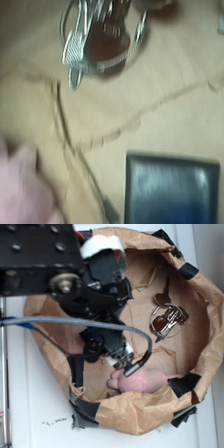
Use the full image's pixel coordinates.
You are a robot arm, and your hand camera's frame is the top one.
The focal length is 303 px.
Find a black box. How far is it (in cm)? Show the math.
Position in the image: (172, 209)
Edges: (124, 208), (217, 212)
Span in the image = sqrt((217 - 124)**2 + (212 - 208)**2) = 93 px
Real span ~ 4.2 cm
Depth = focal length * real span / span in the image = 303 * 4.2 / 93 = 13.7 cm
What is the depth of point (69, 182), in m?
0.17
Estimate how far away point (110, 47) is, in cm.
16.2
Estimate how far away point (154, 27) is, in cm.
16.1
